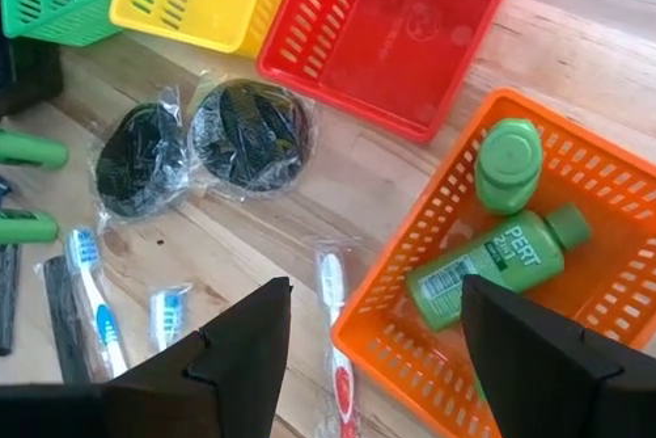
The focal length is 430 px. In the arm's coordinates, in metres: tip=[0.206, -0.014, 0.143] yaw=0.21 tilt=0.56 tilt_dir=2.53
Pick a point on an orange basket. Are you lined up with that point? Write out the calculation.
Orange basket: pixel (650, 231)
Going straight down, the gripper lands at: (457, 261)
Error right in the image ≈ 0.094 m
Error up in the image ≈ 0.017 m
Image right, in the arm's axes = (cos(yaw), sin(yaw)) = (cos(0.21), sin(0.21)) = (0.978, 0.208)
Image up, in the arm's axes = (-sin(yaw), cos(yaw)) = (-0.208, 0.978)
Move = error right × image right + error up × image up = 0.094 × (0.978, 0.208) + 0.017 × (-0.208, 0.978) = (0.088, 0.036) m
Goal = tip + move = (0.206, -0.014) + (0.088, 0.036) = (0.294, 0.022) m
Length of the move = √(0.088² + 0.036²) = 0.095 m
Lined up (within 0.02 m)? 0.095 ≥ 0.02, so no
